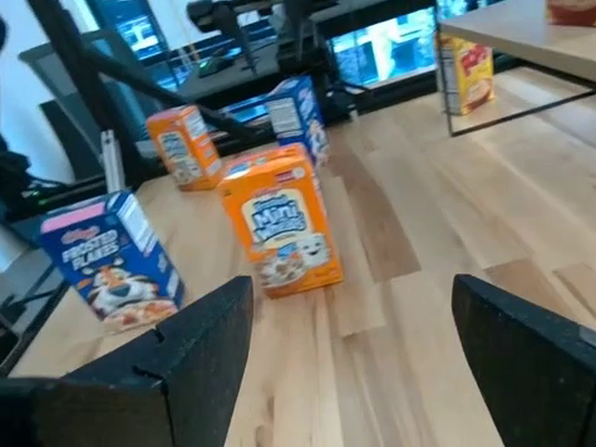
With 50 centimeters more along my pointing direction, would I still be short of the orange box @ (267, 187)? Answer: Nope.
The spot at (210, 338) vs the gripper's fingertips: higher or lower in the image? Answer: Lower.
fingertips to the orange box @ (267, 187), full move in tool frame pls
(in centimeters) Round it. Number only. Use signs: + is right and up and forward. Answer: -5, -3, 21
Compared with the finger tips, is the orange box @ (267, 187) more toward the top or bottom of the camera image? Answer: Top.
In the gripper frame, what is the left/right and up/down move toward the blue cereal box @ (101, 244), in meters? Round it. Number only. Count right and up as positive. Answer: -0.20, -0.08
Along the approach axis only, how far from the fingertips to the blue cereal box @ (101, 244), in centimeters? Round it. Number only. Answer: 22
